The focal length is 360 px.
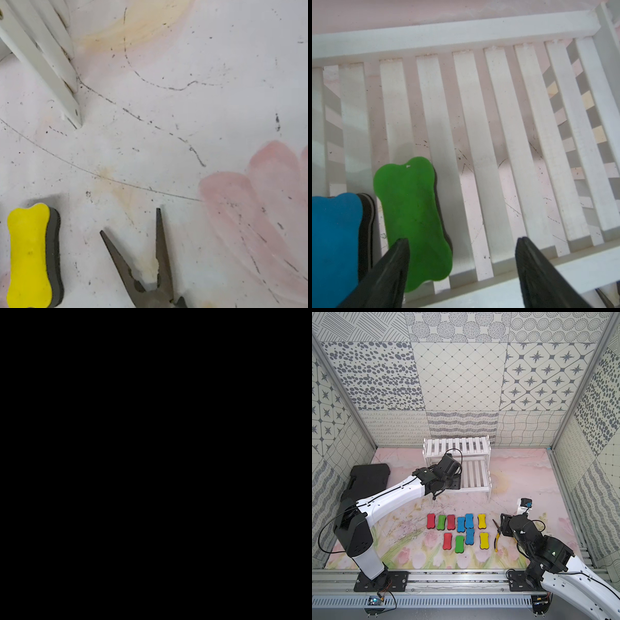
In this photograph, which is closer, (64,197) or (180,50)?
(64,197)

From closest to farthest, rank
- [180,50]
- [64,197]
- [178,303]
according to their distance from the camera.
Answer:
1. [178,303]
2. [64,197]
3. [180,50]

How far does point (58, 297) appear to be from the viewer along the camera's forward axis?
0.835ft

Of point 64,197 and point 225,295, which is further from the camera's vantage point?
point 64,197

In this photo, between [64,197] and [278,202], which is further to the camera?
[64,197]

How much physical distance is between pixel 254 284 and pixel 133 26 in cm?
22.0

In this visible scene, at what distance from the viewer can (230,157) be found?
0.28 meters

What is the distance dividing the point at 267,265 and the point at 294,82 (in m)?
0.12

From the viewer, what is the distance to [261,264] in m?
0.25

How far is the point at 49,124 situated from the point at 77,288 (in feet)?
0.44

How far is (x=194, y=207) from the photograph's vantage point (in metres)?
0.27

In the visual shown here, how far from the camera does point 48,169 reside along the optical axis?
30.1cm

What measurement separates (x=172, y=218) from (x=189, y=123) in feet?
0.23

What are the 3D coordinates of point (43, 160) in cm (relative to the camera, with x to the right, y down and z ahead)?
(-9.9, 0.5, 30.4)

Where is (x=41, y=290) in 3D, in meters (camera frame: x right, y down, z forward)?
(-0.081, 0.090, 0.248)

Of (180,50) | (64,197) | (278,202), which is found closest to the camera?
(278,202)

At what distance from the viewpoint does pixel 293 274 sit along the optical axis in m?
0.25

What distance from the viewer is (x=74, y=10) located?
35.4 cm

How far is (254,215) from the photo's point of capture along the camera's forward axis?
0.26 meters

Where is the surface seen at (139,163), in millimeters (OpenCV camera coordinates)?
(-14, 6, 288)

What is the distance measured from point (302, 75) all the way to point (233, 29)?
2.48 inches

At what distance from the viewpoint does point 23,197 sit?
29.6 centimetres

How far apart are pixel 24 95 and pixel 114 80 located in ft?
0.30
